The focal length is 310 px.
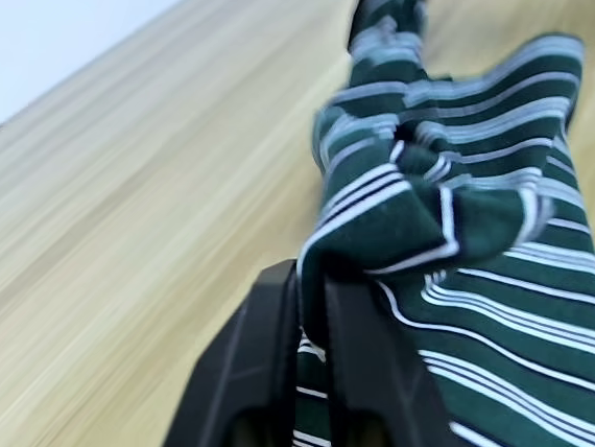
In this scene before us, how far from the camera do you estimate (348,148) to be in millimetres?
150

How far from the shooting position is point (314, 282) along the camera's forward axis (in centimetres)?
8.0

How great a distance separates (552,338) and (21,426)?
29.2cm

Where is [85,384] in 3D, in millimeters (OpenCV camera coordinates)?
(-130, 99, 192)

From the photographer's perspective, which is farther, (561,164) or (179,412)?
(561,164)

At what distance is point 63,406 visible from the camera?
186 millimetres

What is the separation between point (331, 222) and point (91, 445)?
189mm

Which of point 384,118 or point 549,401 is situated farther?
point 384,118

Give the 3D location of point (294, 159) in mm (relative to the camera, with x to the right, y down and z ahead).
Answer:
(-2, -56, 280)

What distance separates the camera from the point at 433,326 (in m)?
0.147

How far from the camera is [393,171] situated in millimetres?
85

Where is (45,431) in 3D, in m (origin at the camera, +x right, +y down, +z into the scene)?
(-0.146, 0.121, 0.178)

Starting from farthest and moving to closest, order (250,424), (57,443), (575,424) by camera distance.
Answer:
(57,443) → (575,424) → (250,424)

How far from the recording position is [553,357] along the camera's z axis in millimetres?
130

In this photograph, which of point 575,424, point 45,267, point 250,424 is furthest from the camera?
point 45,267

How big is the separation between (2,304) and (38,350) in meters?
0.085

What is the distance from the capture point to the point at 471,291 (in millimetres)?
154

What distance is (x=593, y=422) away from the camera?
111 millimetres

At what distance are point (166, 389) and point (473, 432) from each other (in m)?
0.153

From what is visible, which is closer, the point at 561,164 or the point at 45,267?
the point at 561,164

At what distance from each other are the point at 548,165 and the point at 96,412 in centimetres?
29.4

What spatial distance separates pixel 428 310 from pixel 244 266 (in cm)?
11.8

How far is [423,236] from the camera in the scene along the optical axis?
0.074m
